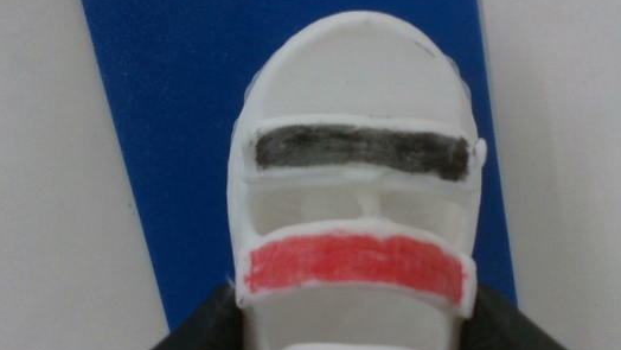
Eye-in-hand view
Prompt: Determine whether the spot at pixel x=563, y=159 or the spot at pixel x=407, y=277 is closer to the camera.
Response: the spot at pixel x=407, y=277

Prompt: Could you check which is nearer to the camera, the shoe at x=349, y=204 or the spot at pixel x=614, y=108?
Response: the shoe at x=349, y=204

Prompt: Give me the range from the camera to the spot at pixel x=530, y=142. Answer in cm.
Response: 15.1 cm

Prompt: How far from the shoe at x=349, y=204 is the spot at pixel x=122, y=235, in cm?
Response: 8.6 cm

